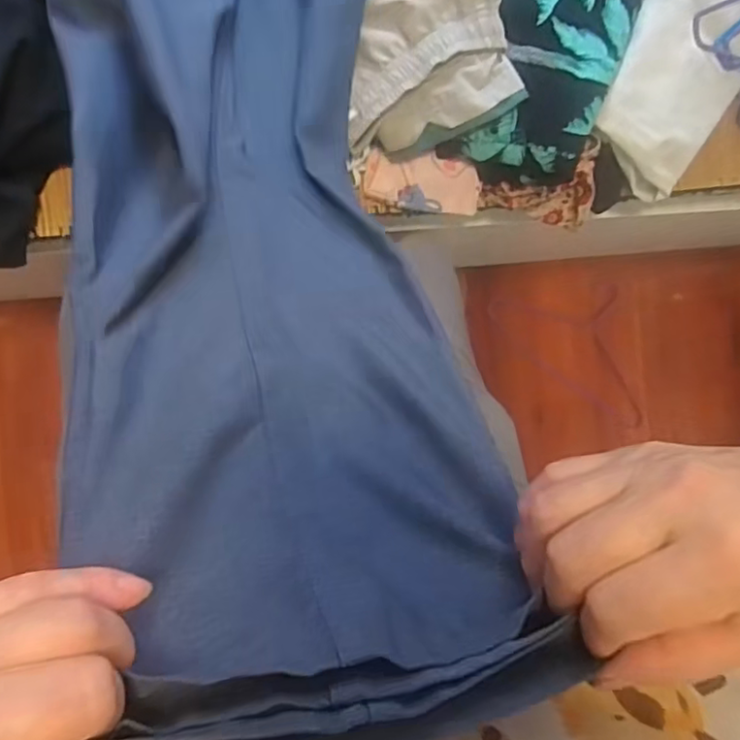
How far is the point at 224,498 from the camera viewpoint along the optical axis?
0.265 metres

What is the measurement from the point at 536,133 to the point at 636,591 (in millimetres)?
527

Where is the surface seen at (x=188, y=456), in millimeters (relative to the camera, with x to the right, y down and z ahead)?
(-88, 41, 281)

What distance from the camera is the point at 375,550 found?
264 mm

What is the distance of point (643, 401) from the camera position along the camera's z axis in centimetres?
120.1

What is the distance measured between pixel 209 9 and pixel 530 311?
813 mm

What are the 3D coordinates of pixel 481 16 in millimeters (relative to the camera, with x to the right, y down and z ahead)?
(108, -352, 600)

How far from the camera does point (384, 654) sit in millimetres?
207

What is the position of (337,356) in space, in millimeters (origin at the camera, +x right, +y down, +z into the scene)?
(-21, -8, 360)

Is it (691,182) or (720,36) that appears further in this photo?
(691,182)

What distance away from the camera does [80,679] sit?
15.8cm

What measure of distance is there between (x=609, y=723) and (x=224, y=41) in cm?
55.4

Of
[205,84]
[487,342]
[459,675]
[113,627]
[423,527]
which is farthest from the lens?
[487,342]

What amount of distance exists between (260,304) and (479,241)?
0.849m

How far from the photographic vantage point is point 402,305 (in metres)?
0.403

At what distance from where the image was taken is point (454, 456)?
1.023 feet

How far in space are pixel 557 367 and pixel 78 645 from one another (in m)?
1.105

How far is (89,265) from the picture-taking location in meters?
0.391

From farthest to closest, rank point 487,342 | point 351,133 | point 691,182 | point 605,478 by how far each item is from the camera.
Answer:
point 487,342
point 691,182
point 351,133
point 605,478

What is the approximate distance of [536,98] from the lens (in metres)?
0.625

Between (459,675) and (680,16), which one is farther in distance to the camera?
(680,16)

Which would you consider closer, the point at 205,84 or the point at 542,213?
the point at 205,84

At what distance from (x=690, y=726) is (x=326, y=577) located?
0.155 m
